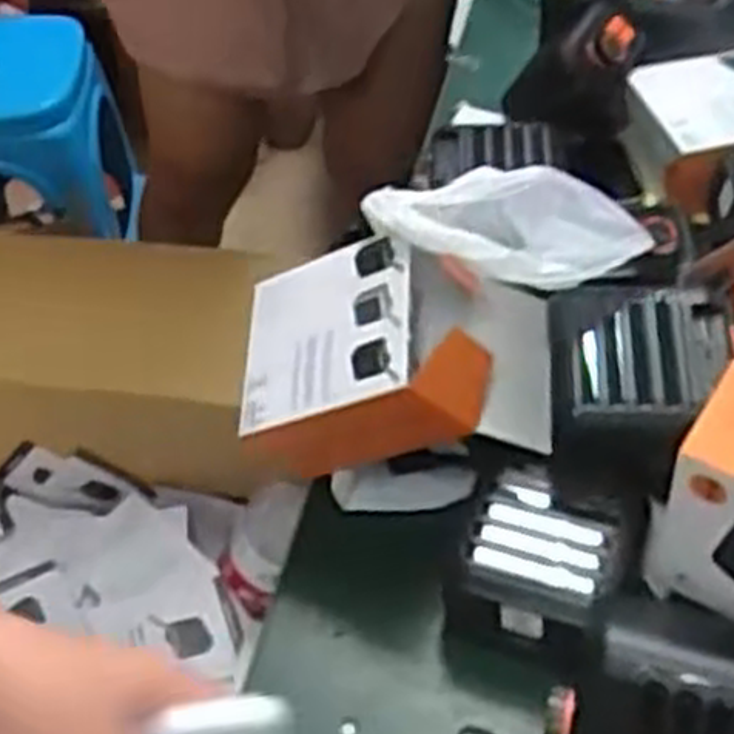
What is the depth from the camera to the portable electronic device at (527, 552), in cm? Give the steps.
Opposite edges: (544, 472), (488, 638)
True size across the view ≈ 8.8 cm
Apparent size = √((544 − 488)² + (638 − 472)²) = 175 px
Focal length ≈ 1160 px
Distance from the camera = focal length × true size ÷ apparent size = 1160 × 8.8 ÷ 175 = 58.3 cm
